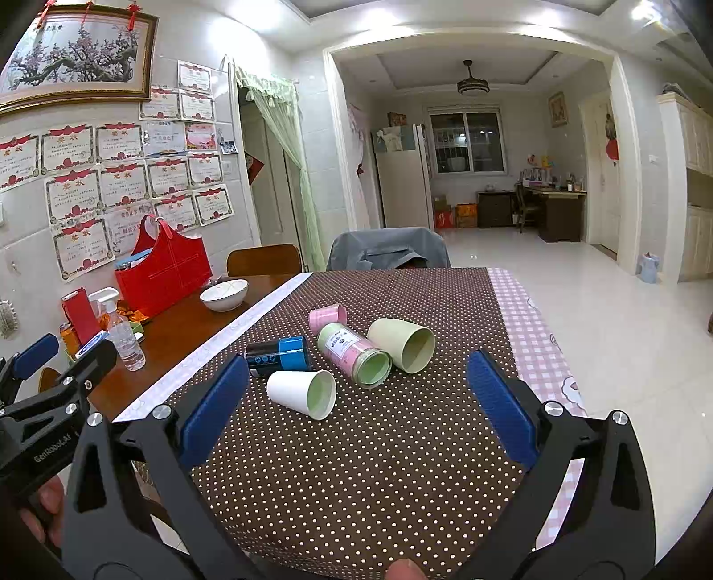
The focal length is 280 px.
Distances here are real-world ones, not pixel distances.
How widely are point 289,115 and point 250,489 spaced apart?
8.277ft

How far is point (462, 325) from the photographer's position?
531 mm

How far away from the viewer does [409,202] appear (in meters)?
3.791

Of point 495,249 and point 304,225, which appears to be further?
point 495,249

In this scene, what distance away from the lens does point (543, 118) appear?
344.0cm

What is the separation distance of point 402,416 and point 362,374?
9.1cm

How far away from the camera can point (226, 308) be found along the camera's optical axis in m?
0.755

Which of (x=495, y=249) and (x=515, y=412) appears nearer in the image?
(x=515, y=412)

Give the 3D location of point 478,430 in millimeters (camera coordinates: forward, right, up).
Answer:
(285, 153, -197)

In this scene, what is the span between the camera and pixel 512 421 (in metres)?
0.069

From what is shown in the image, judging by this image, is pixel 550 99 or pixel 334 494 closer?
pixel 334 494

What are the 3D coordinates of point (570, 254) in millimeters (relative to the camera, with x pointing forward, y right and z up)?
(2545, 2510, 243)

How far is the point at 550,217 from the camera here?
9.751 feet

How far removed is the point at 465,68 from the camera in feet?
9.681

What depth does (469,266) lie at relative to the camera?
106.68 inches

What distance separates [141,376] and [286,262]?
31.11 inches

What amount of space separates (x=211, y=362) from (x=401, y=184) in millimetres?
3659
